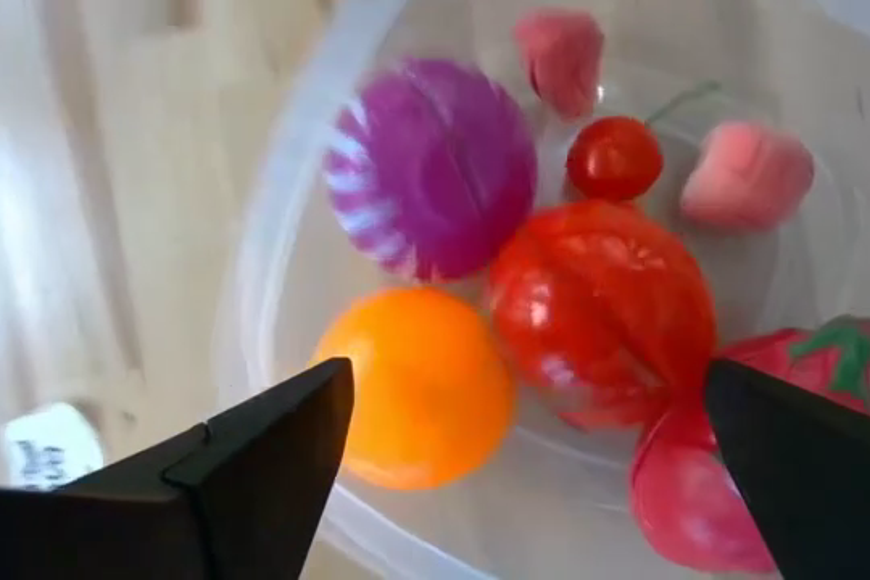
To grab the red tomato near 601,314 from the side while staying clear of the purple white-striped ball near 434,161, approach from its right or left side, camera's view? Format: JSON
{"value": "right"}
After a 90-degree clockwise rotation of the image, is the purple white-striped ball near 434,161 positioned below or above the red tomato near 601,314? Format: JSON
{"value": "above"}
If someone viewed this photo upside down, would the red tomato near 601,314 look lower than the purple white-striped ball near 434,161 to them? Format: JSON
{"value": "no"}
